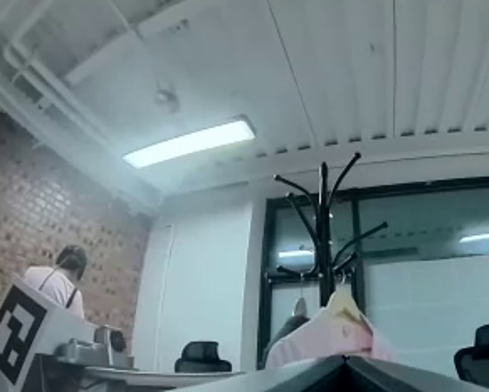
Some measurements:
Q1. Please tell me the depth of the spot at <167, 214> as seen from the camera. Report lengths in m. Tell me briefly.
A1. The camera is separated from the spot at <167, 214> by 3.170 m.

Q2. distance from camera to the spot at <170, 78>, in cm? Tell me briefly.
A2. Measured from the camera, the spot at <170, 78> is 202.4 cm away.

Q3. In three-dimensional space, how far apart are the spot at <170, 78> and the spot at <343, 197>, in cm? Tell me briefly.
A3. The real-world distance between the spot at <170, 78> and the spot at <343, 197> is approximately 189.8 cm.

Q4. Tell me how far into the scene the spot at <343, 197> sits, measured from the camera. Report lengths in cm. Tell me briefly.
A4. In this image, the depth of the spot at <343, 197> is roughly 249.7 cm.

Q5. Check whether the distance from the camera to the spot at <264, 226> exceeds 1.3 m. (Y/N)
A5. Y

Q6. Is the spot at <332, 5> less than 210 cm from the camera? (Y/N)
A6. Y

